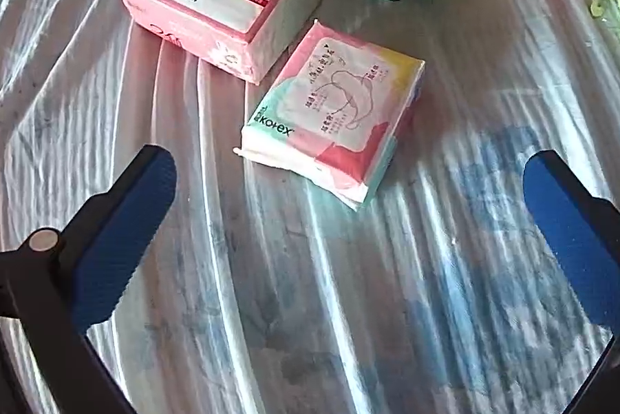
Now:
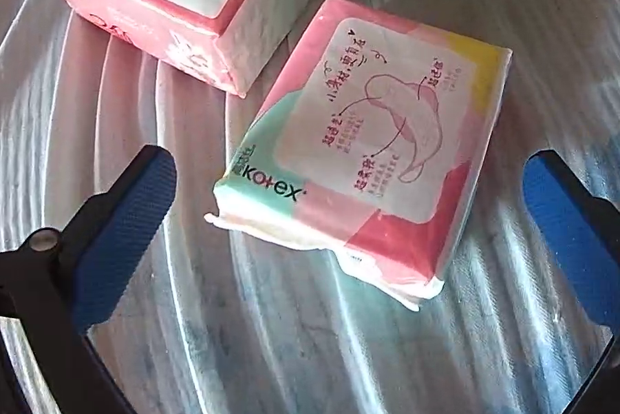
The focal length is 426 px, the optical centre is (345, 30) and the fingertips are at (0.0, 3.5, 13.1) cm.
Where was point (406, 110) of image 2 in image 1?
[353, 91]
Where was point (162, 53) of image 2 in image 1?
[204, 53]
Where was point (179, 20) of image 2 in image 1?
[222, 32]
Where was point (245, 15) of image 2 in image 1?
[263, 32]
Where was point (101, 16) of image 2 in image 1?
[160, 26]
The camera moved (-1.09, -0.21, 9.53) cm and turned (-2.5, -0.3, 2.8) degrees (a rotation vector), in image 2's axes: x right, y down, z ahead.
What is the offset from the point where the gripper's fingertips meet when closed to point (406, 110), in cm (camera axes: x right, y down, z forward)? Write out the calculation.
Match in image 1: (353, 91)
Lens distortion: small
With the camera's turn undone = (353, 91) rotated by (2.5, 0.3, -2.8) degrees = (358, 72)
Disparity in x = 358 − 406 = -48 px
Pixels from centre = 358 − 345 = 13 px
Depth = (focal length × move right − pixels from centre × move ahead) / disparity = (426 × (-1.09) − 13 × 9.53) / (-48) = (-464.34 − 123.89) / (-48) = -588.23 / (-48) = 12.3 cm
Right of the camera = (x − centre x) × depth / focal length = (406 − 345) × 12.3 / 426 = 1.8 cm
Down from the camera = (y − centre y) × depth / focal length = (110 − 30) × 12.3 / 426 = 2.3 cm
From the fingertips = (right, down, depth) − fingertips = (1.8, 2.3, 12.3) − (0.0, 3.5, 13.1) = (1.8, -1.2, -0.8) cm
Would closing now pinch that exact spot? maybe
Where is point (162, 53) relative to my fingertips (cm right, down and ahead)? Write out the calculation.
Match in image 1: (204, 53)
Lens distortion: too large to triangulate
Depth ≈ 16.8 cm
Right of the camera ≈ -7.7 cm
Down from the camera ≈ 1.0 cm
From the fingertips = (right, down, depth) − fingertips = (-7.7, 1.0, 16.8) − (0.0, 3.5, 13.1) = (-7.7, -2.5, 3.7) cm
Would closing now pinch that exact spot? no
